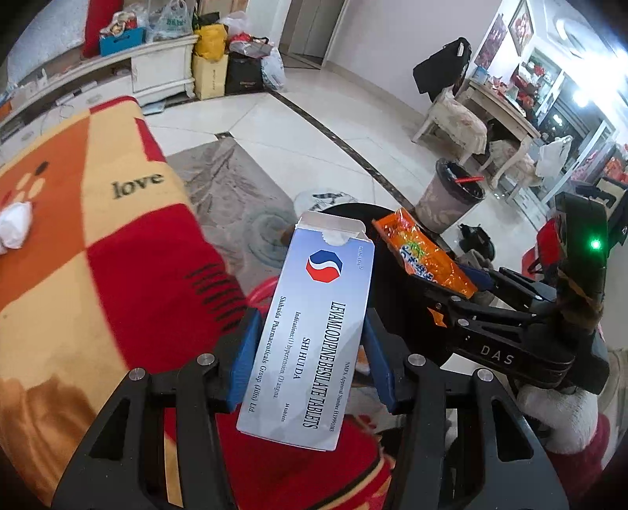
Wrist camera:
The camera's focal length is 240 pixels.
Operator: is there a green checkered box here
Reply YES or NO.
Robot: NO
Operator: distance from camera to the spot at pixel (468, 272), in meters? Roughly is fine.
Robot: 0.19
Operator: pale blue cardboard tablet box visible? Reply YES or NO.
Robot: YES
